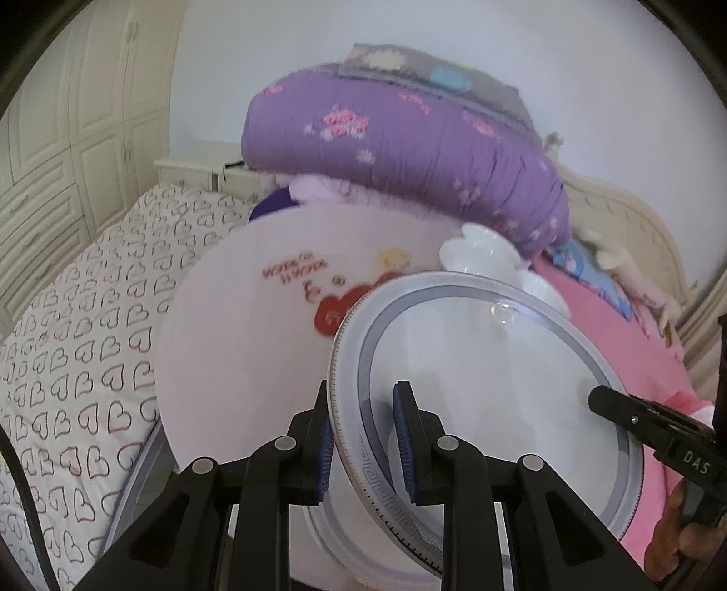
Operator: Report the depth value at pixel column 264, row 221. (Unit: cm)
Robot: 44.2 cm
Operator: How far away from the viewer does pixel column 433, row 157 sit (cm)?
Robot: 62.4 cm
Operator: distance camera the round pink table @ column 254, row 345
(Unit: cm)
Robot: 29.4 cm
